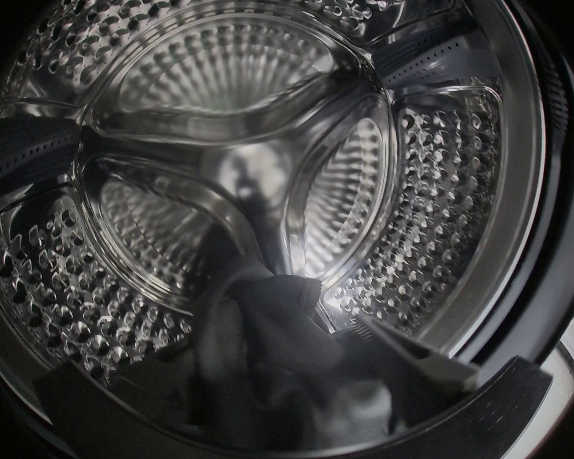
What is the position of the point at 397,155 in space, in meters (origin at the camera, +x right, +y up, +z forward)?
(0.190, 0.129, 0.233)

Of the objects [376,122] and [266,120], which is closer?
[266,120]

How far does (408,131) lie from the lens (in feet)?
0.651

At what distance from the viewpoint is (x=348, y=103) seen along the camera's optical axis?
18.6 cm

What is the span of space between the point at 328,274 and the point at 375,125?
0.941 ft

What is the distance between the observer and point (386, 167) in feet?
0.826

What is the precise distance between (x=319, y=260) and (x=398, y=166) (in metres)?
0.224

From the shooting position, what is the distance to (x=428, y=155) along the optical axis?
0.181 metres

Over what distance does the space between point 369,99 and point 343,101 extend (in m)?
0.052

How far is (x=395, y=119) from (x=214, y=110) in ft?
0.889

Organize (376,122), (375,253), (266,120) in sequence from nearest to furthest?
(266,120) < (376,122) < (375,253)

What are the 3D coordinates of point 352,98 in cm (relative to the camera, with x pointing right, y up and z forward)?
(9.3, 19.1, 18.6)

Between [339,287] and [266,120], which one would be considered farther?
[339,287]

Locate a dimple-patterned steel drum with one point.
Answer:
(441, 200)

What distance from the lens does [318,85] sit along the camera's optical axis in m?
0.165

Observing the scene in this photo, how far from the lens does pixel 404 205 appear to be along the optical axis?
9.48 inches

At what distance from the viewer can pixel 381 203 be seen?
27.6 centimetres

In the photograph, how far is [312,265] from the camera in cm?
29.6
